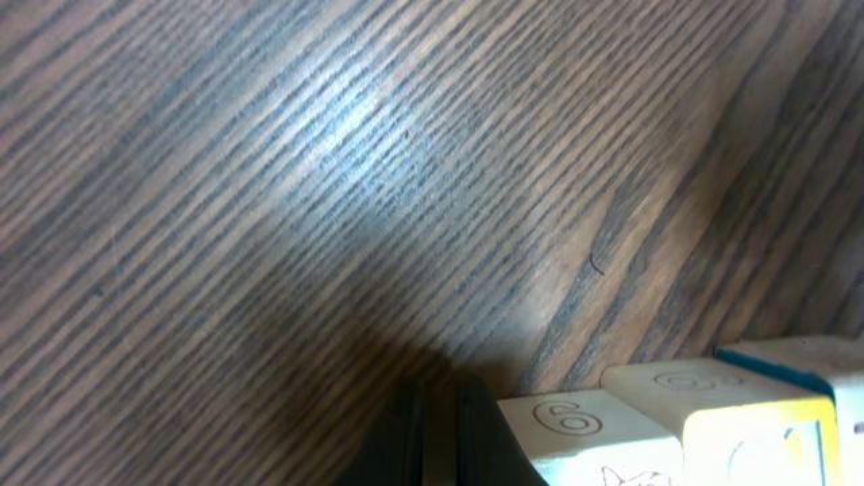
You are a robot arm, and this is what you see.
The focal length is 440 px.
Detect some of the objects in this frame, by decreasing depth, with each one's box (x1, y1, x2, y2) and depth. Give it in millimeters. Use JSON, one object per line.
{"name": "white wooden block", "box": [716, 336, 864, 485], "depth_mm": 87}
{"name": "white wooden block", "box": [498, 390, 682, 486], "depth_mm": 80}
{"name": "white wooden block", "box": [601, 359, 841, 486], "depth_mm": 77}

